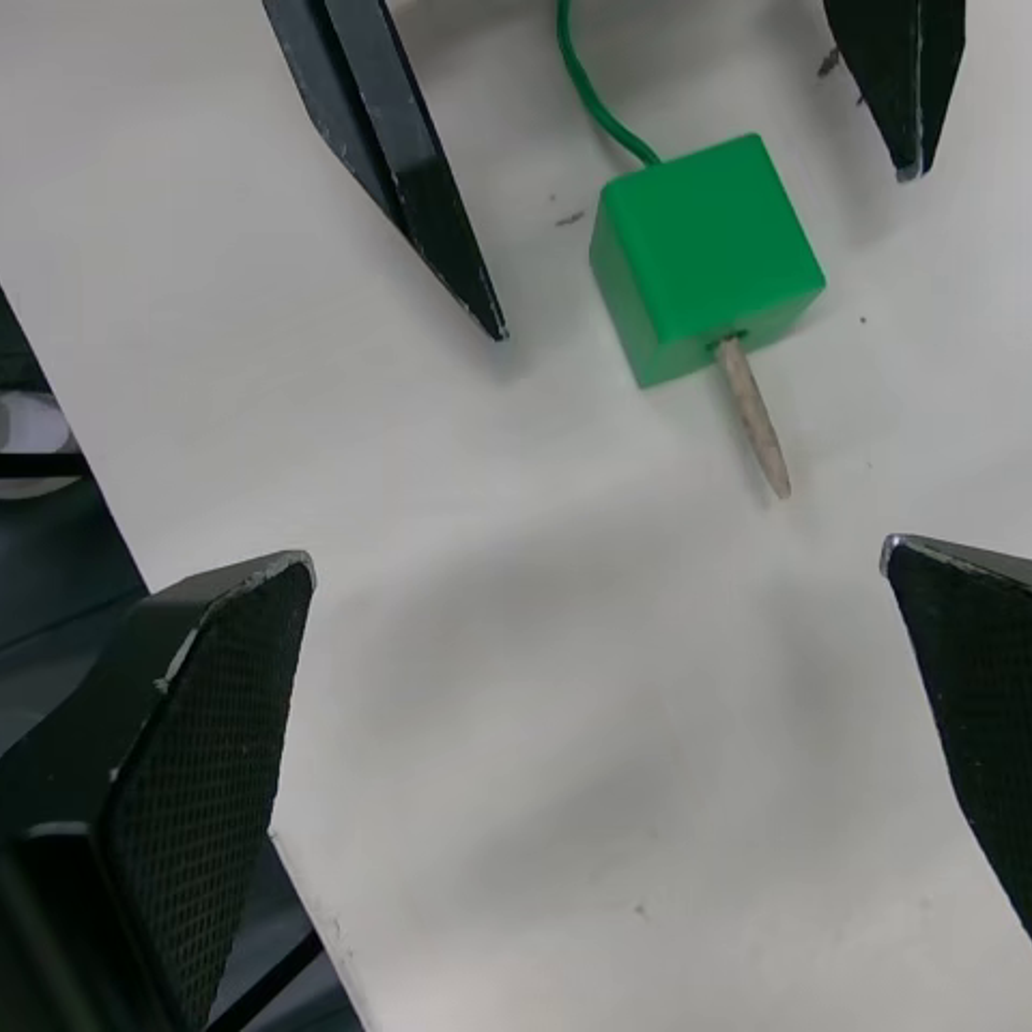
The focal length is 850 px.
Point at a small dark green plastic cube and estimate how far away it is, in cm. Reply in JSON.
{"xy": [704, 259], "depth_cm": 13.5}
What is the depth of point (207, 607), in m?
0.073
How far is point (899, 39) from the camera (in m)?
0.133
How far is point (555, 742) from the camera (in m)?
0.148
